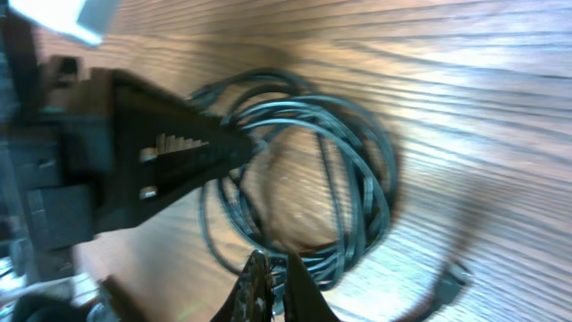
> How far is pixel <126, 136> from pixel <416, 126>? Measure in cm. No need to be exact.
14 cm
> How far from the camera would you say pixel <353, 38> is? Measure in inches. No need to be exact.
7 in
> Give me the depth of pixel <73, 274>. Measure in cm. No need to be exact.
12 cm
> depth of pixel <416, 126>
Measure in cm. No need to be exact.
16 cm
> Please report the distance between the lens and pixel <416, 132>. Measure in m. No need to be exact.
0.16 m
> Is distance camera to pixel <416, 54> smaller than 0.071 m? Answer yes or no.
no
